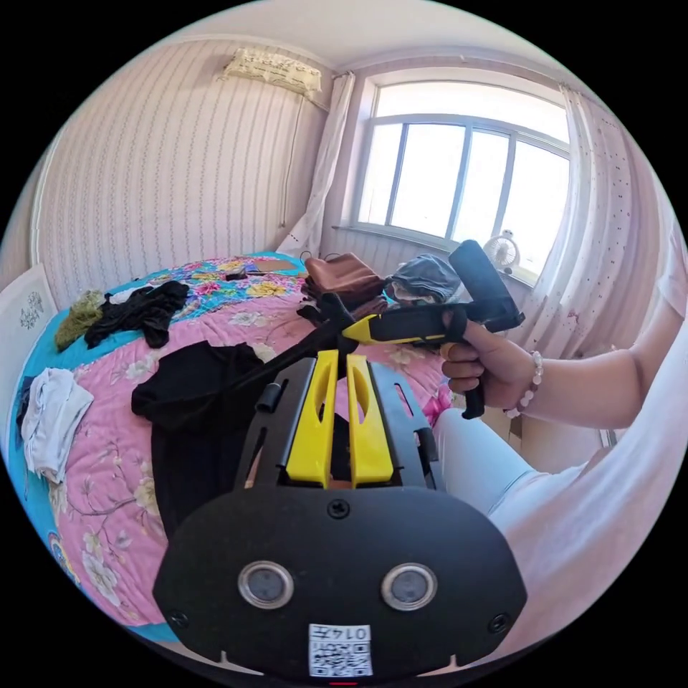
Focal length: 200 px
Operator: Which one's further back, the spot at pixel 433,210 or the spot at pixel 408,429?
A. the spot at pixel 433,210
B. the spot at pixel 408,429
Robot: A
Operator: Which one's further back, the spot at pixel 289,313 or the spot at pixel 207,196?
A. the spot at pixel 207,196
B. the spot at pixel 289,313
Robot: A
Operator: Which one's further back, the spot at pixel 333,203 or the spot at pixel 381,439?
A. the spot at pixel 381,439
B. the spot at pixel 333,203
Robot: B
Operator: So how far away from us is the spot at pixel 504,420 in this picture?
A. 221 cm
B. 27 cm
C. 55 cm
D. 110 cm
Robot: D
